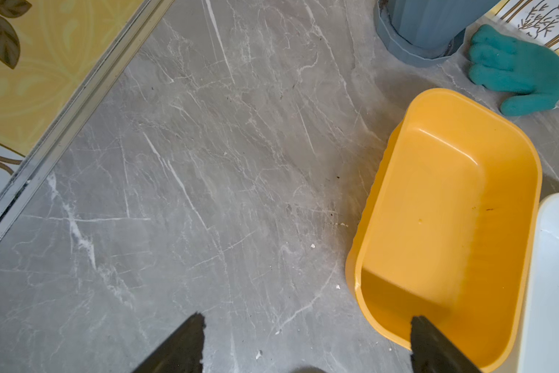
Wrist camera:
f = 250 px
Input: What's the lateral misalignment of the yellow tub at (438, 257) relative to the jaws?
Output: right 16.2 cm
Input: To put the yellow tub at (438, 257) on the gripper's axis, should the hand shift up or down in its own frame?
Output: down
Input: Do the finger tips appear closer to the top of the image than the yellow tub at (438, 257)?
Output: no
